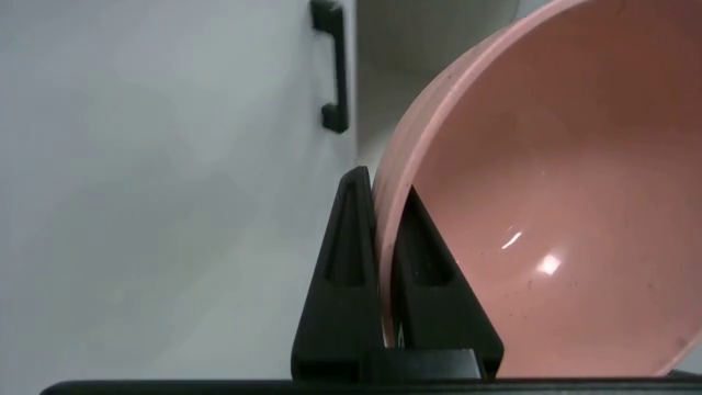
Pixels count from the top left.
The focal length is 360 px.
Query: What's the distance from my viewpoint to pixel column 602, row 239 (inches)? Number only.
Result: 6.1
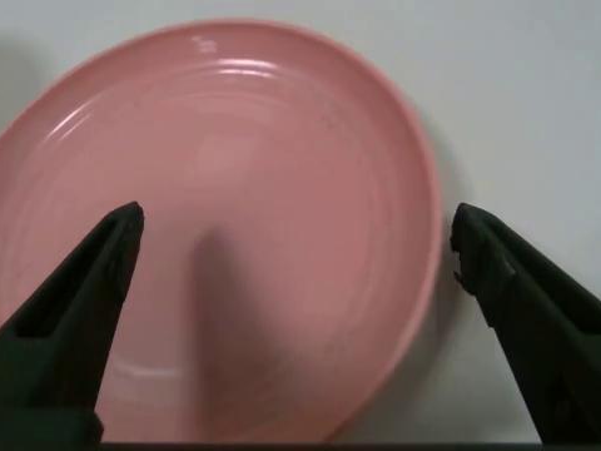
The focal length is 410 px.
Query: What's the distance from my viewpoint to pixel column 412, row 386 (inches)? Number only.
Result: 4.2
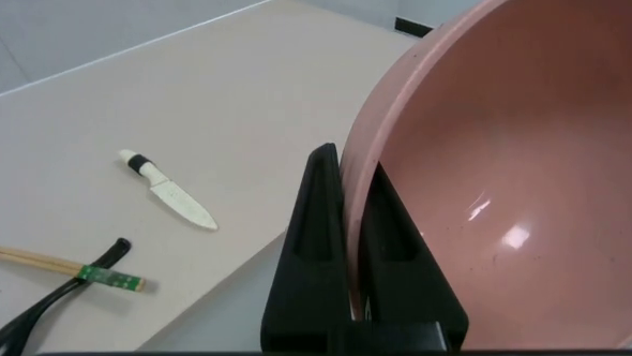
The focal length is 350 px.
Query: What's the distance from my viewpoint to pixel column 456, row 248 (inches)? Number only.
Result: 6.0
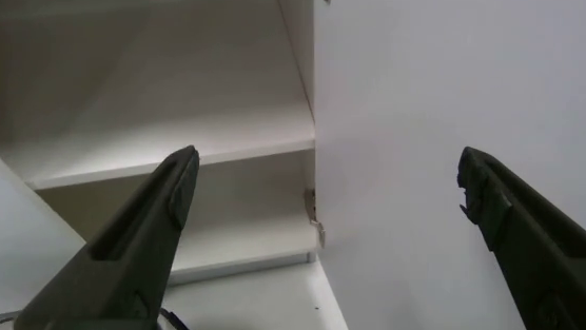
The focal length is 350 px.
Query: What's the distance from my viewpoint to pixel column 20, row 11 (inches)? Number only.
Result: 25.1
